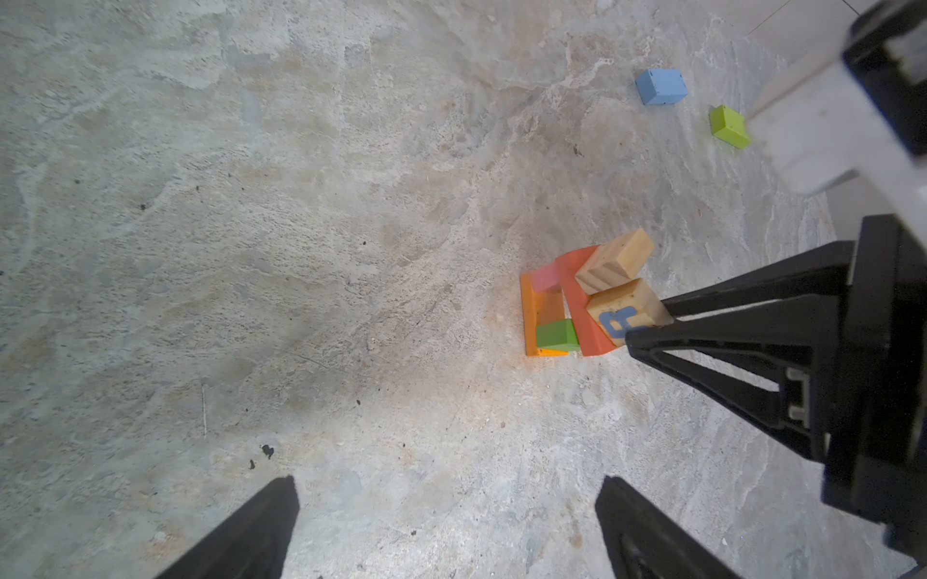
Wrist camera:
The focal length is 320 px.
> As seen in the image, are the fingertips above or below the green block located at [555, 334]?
Below
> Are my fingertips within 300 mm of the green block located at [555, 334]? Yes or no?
Yes
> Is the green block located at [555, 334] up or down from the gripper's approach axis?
down
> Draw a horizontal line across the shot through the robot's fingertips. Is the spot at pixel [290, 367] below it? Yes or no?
No
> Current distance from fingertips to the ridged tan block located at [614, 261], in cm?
13.3
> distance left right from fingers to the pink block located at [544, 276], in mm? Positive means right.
+69
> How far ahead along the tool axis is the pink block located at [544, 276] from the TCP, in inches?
5.7
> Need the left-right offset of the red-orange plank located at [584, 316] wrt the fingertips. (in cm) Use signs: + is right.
+8.4
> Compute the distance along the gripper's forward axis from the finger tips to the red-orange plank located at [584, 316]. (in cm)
10.9
